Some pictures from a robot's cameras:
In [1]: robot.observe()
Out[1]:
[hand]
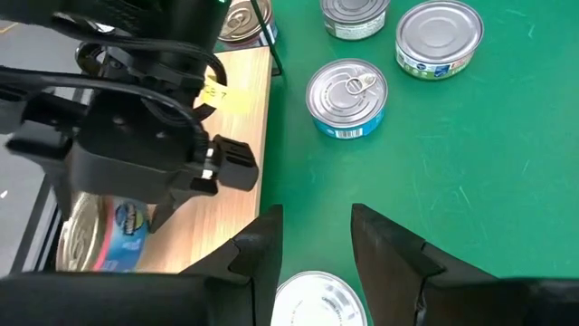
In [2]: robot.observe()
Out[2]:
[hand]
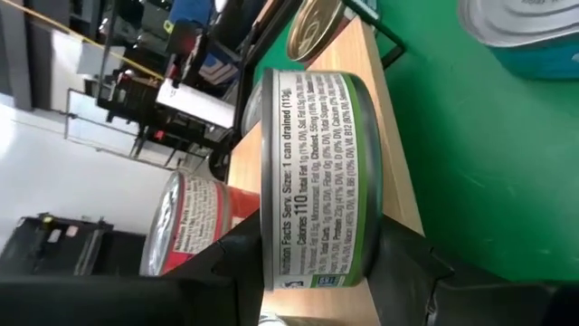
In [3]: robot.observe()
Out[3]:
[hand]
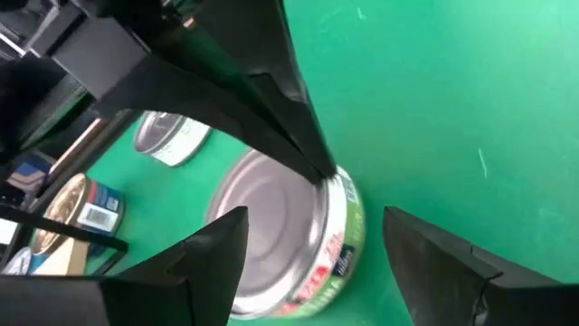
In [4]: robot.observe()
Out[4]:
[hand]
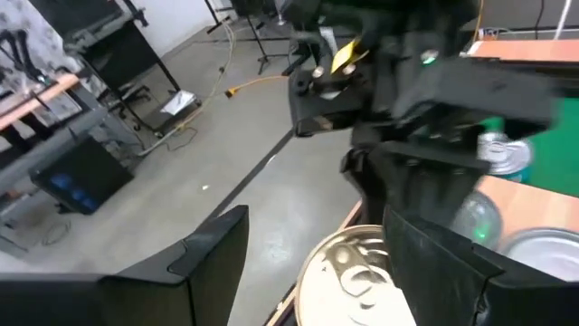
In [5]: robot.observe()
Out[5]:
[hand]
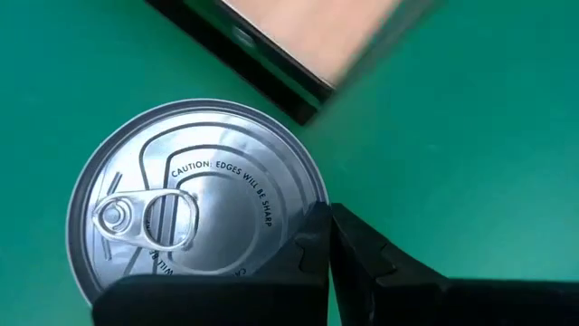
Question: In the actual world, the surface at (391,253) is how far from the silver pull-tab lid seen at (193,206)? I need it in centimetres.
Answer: approximately 6.8 centimetres

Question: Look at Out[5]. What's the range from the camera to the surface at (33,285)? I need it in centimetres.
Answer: approximately 11.2 centimetres

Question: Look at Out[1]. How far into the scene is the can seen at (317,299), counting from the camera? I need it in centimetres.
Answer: approximately 25.4 centimetres

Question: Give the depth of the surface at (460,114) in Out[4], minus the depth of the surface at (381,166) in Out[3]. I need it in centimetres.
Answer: -3.4 centimetres

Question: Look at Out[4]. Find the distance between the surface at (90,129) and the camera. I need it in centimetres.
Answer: approximately 236.1 centimetres

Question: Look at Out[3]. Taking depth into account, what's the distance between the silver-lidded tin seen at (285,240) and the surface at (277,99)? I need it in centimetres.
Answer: approximately 6.0 centimetres

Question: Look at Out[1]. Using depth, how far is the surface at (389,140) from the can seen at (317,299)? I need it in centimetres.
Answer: approximately 17.7 centimetres

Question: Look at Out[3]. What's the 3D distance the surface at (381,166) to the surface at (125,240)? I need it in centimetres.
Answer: approximately 25.3 centimetres

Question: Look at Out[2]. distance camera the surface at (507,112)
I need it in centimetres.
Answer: approximately 13.9 centimetres

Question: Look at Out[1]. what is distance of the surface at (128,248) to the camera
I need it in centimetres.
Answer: approximately 24.3 centimetres

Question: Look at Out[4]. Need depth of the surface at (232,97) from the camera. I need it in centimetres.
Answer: approximately 286.5 centimetres

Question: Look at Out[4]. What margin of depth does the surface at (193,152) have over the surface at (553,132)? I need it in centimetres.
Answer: approximately 202.5 centimetres

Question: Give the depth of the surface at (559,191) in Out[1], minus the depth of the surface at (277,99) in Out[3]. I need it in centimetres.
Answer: 16.9 centimetres

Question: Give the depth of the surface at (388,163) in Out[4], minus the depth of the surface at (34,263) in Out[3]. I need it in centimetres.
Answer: -15.2 centimetres

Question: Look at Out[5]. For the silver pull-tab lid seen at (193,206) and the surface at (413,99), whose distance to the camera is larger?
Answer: the surface at (413,99)

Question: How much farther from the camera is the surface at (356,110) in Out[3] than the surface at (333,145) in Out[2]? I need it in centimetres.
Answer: 10.1 centimetres

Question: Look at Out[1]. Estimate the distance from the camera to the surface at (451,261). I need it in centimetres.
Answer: approximately 6.4 centimetres

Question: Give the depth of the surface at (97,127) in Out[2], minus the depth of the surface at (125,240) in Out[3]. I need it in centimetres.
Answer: 347.8 centimetres

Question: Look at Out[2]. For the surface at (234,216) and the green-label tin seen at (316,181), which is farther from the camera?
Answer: the surface at (234,216)

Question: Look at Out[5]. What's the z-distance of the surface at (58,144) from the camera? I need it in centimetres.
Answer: approximately 11.3 centimetres

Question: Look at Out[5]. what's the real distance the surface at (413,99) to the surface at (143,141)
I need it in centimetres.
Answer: approximately 11.7 centimetres

